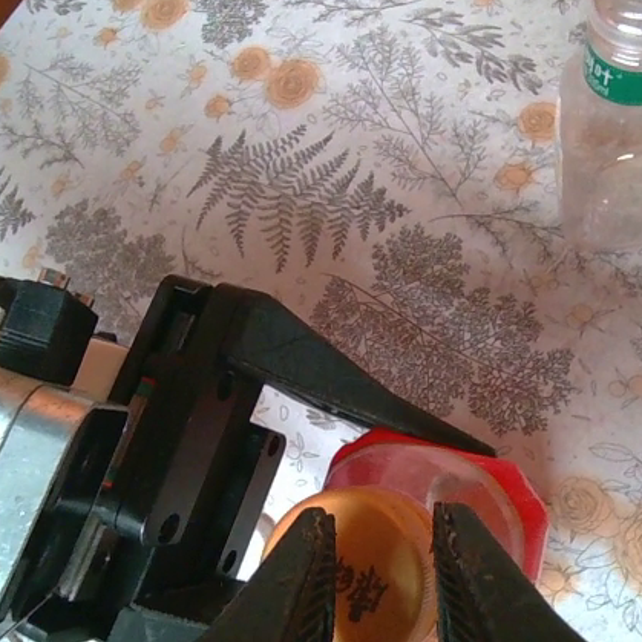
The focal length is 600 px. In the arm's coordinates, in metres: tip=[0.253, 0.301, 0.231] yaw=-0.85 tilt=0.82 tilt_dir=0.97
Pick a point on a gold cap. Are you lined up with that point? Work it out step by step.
Gold cap: pixel (376, 593)
Spot straight below the gripper: (389, 534)
Gap right in the image: about -0.002 m
Gap up in the image: about -0.009 m
Image right, in the arm's axes = (cos(yaw), sin(yaw)) = (cos(-0.85), sin(-0.85)) = (0.660, -0.751)
Image up, in the arm's axes = (-sin(yaw), cos(yaw)) = (0.751, 0.660)
Move = gap right * image right + gap up * image up = -0.002 * (0.660, -0.751) + (-0.009) * (0.751, 0.660) = (-0.008, -0.004) m
Goal = tip + move = (0.253, 0.301) + (-0.008, -0.004) = (0.245, 0.297) m
Length of the move = sqrt((-0.008)^2 + (-0.004)^2) = 0.009 m
Lined up (within 0.02 m)? 0.009 < 0.02, so yes
